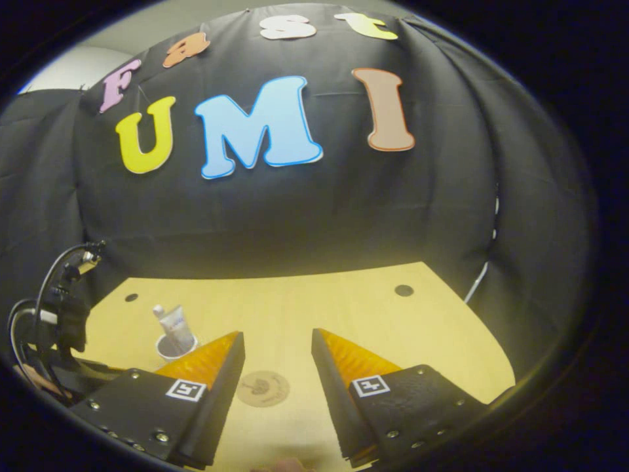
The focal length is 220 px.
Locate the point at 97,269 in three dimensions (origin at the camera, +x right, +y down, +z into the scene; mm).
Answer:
(-1036, 183, 596)

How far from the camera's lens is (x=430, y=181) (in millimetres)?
540

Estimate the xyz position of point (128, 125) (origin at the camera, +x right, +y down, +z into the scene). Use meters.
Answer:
(-0.667, -0.501, 0.452)

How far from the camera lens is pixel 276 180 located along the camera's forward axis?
0.541 meters

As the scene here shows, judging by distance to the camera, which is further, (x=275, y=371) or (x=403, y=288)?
(x=403, y=288)

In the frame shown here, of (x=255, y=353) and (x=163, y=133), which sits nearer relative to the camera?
(x=255, y=353)

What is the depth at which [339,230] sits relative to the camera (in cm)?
59.0

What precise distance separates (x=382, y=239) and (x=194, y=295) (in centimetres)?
57.6

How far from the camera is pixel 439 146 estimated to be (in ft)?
1.650

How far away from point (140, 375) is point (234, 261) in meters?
0.601

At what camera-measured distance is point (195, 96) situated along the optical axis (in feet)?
1.490

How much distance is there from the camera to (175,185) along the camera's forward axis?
550 mm

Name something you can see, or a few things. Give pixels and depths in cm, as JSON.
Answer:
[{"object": "coaster", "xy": [263, 389], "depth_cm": 23.8}]

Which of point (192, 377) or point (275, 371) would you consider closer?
point (192, 377)

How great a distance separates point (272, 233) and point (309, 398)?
1.576ft

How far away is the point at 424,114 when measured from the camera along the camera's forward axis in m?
0.474

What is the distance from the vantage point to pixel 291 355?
318mm

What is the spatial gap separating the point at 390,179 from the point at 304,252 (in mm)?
342
